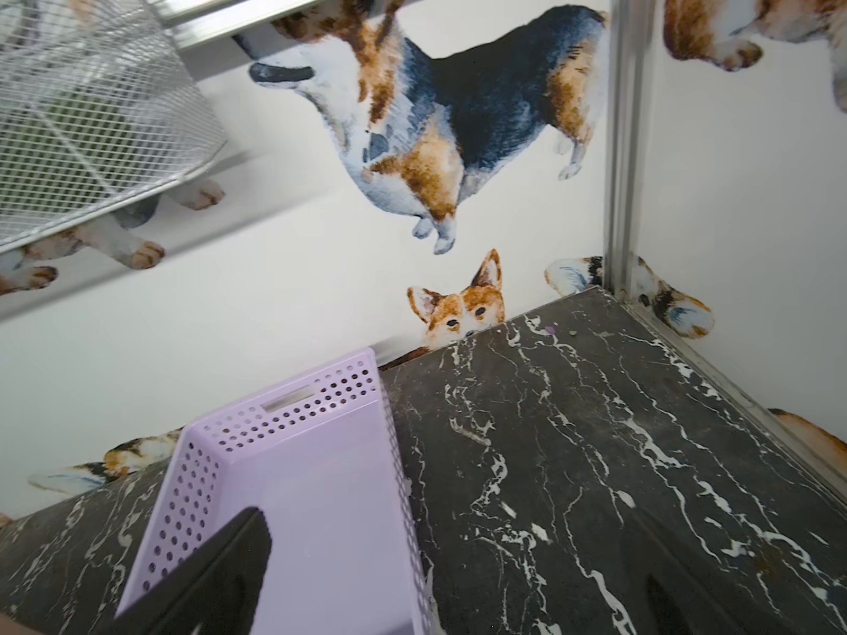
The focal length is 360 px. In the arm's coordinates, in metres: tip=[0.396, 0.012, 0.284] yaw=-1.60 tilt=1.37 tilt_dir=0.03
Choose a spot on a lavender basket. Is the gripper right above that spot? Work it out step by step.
Lavender basket: pixel (296, 453)
Where the gripper would land: below the image
Offset right in the image ≈ -0.281 m
Offset up in the image ≈ 0.227 m
Image right, in the arm's axes = (cos(yaw), sin(yaw)) = (cos(-1.60), sin(-1.60)) = (-0.029, -1.000)
Image up, in the arm's axes = (-sin(yaw), cos(yaw)) = (1.000, -0.029)
Move = offset right · image right + offset up · image up = -0.281 · (-0.029, -1.000) + 0.227 · (1.000, -0.029) = (0.235, 0.274) m
New position = tip + move = (0.396, 0.012) + (0.235, 0.274) = (0.631, 0.286) m
Distance to move = √(0.235² + 0.274²) = 0.361 m
Lined up (within 0.02 m)? 0.361 ≥ 0.02, so no
